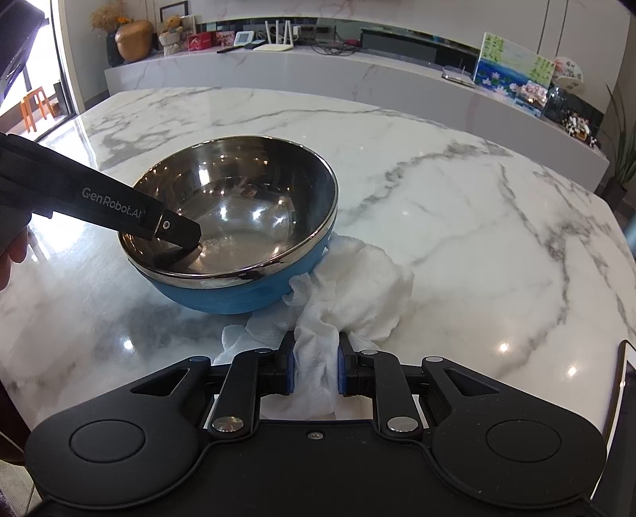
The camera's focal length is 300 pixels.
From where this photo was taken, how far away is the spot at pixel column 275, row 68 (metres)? 1.255 m.
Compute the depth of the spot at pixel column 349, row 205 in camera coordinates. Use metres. 0.265 m.
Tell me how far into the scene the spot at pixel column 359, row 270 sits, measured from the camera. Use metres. 0.148 m.
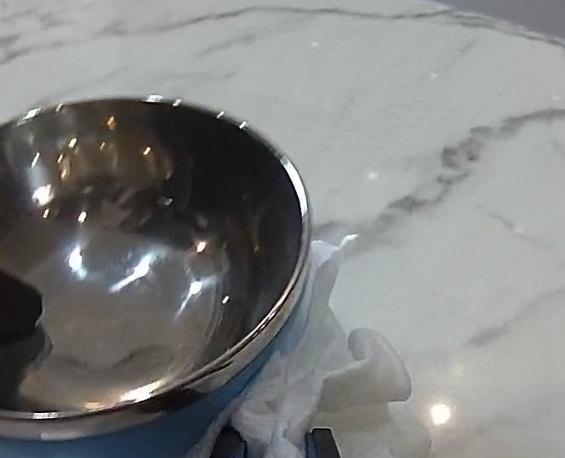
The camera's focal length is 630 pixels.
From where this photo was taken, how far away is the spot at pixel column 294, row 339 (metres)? 0.145 m.
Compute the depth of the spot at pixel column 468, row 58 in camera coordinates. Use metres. 0.414 m.
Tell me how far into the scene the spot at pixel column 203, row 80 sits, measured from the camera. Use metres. 0.376 m.
